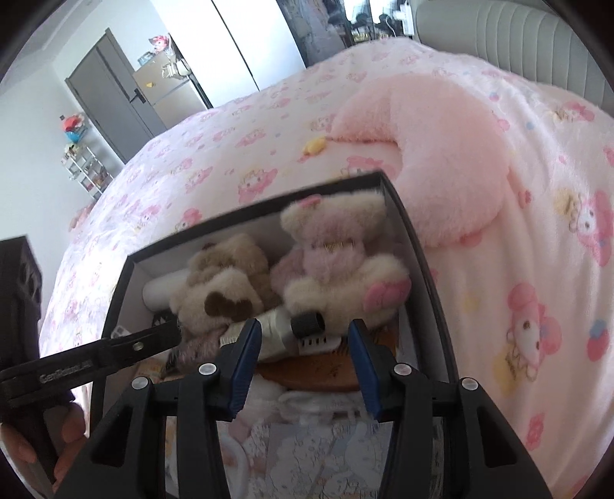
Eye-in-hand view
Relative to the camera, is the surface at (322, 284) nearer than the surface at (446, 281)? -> Yes
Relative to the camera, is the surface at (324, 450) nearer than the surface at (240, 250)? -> Yes
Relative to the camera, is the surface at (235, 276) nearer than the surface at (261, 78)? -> Yes
